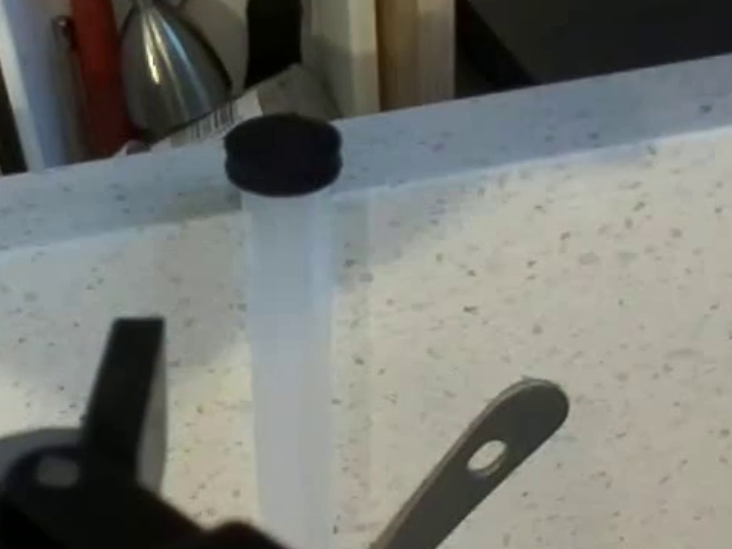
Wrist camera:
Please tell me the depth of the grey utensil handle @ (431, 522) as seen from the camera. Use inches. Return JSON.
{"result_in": 14.5}
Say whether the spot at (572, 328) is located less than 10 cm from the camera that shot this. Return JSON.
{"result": false}
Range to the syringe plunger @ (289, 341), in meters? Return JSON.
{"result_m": 0.310}
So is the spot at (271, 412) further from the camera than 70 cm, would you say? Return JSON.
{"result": false}
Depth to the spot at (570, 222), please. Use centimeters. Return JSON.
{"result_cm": 31.1}
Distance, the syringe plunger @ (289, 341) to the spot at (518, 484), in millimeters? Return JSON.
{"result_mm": 106}
